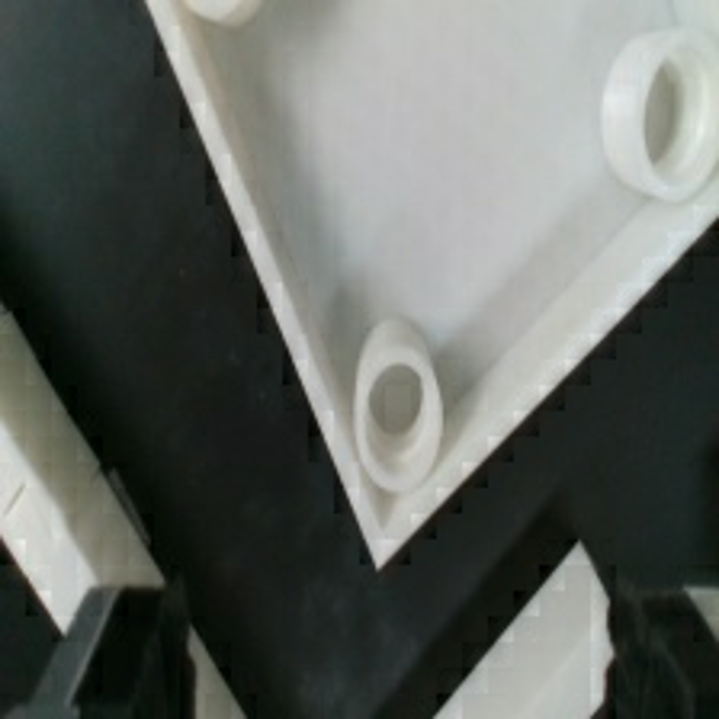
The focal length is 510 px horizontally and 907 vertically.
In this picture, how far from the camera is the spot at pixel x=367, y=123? About 19.6 cm.
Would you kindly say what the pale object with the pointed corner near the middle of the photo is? It looks like a shallow white plastic tray or cover with raised edges and hollow round posts inside.
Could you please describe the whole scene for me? A white, shallow plastic part with raised edges and hollow round posts lies on a dark surface, with one corner pointing down the picture. Other white pieces are partly visible at the lower left and lower right. Dark gripper fingers show at the bottom edge, and the picture is a little blurry.
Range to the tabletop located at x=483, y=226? About 20.3 cm.
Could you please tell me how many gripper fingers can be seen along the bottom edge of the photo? Two gripper fingers.
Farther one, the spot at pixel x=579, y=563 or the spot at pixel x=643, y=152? The spot at pixel x=579, y=563.
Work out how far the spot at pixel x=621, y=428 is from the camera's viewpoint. About 22.1 cm.
